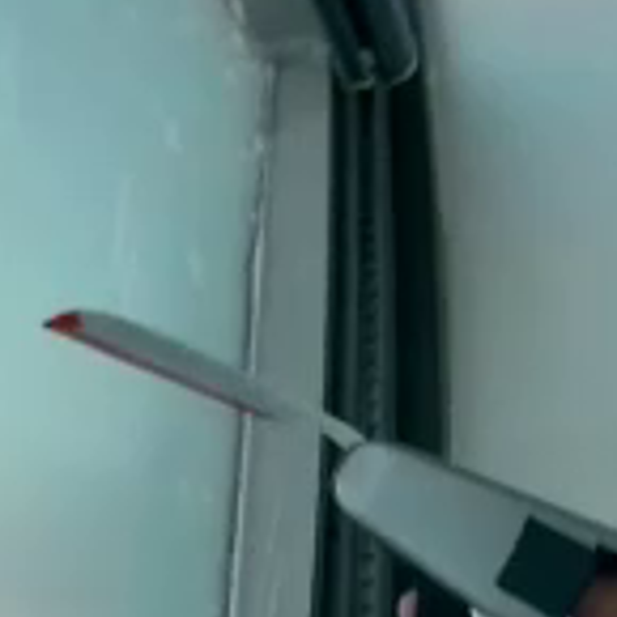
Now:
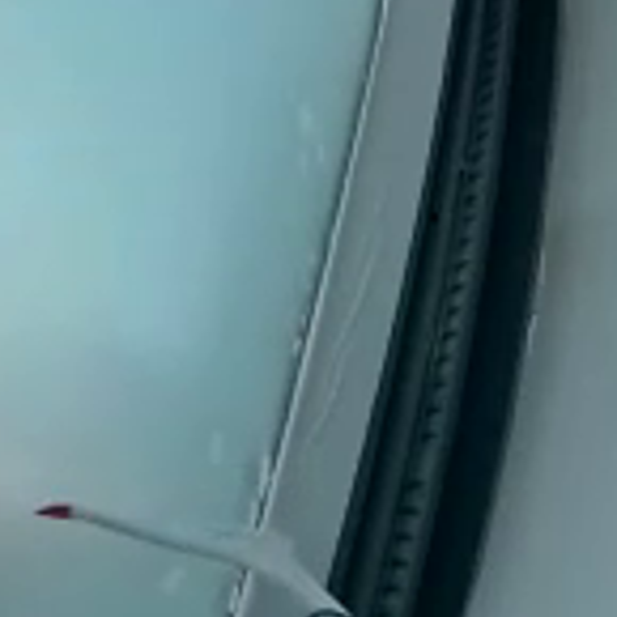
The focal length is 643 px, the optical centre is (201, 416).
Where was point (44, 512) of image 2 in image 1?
out of view
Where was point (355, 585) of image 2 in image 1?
out of view
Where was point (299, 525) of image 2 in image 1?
out of view
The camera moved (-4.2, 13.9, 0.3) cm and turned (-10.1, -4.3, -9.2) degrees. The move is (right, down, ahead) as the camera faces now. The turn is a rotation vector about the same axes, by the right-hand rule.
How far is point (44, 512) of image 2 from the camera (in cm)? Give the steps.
Same point in image 1: out of view, so can't triangulate
Estimated depth ~ 21.6 cm
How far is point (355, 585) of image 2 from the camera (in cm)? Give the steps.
Same point in image 1: out of view, so can't triangulate
Estimated depth ~ 33.7 cm
